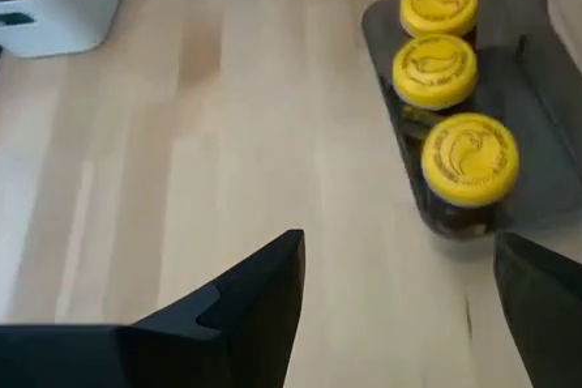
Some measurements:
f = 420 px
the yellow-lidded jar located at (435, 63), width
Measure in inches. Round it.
2
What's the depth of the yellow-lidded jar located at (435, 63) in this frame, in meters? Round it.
0.25
